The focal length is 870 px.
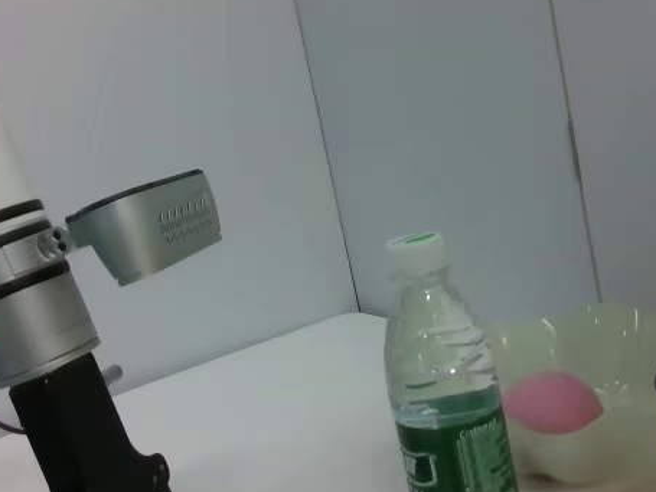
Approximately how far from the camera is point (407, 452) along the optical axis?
48.1cm

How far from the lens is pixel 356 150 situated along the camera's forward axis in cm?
96.7

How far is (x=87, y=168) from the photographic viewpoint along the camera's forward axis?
88.9 centimetres

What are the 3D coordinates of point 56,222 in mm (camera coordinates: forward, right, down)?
(878, -273, -23)

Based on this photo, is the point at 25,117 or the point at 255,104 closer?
the point at 25,117

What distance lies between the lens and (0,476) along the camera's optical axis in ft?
2.458

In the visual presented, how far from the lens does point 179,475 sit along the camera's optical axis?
676mm

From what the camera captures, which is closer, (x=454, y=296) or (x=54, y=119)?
(x=454, y=296)

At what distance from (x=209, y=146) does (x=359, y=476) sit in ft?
1.518

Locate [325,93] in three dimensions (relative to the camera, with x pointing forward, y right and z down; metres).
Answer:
(0.991, -0.003, -0.175)

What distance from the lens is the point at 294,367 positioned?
88.2 centimetres

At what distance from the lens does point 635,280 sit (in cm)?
67.1

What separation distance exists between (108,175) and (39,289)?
19.65 inches

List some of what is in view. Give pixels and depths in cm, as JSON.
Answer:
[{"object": "peach", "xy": [548, 403], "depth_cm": 53.6}]

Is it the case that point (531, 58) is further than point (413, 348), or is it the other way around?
point (531, 58)

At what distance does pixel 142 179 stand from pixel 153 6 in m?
0.182

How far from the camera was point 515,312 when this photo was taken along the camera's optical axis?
2.653 feet

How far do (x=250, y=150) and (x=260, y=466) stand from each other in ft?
1.383
